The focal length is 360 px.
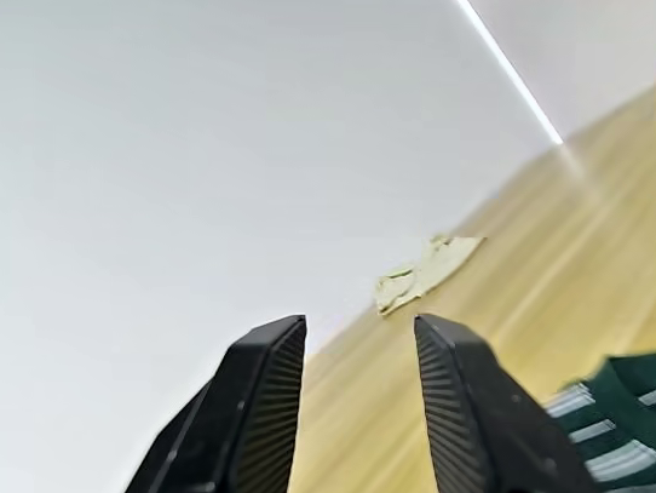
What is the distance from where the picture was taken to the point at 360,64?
78.2 cm

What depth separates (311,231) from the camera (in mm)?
702

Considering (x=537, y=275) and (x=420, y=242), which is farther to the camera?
(x=420, y=242)

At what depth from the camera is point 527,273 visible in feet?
1.376

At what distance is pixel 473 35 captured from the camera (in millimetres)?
867

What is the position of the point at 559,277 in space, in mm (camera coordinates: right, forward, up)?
(238, 362, -32)

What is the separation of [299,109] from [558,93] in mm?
602

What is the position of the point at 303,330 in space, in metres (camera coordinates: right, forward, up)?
(-0.006, 0.090, -0.021)

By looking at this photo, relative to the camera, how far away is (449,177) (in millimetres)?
806

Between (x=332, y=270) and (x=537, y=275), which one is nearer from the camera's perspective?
(x=537, y=275)

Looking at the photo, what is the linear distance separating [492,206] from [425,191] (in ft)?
0.491

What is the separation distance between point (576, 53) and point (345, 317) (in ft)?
2.376

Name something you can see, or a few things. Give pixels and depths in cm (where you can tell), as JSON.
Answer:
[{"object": "white wall", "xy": [200, 112]}, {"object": "crumpled pale cloth", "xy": [427, 273], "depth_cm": 67.7}]

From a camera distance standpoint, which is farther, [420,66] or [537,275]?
[420,66]

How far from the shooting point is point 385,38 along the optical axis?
80.5 centimetres

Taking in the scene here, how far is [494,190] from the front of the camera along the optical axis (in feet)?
2.751

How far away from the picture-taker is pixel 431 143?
80.3 centimetres

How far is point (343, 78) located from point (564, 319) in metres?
0.634
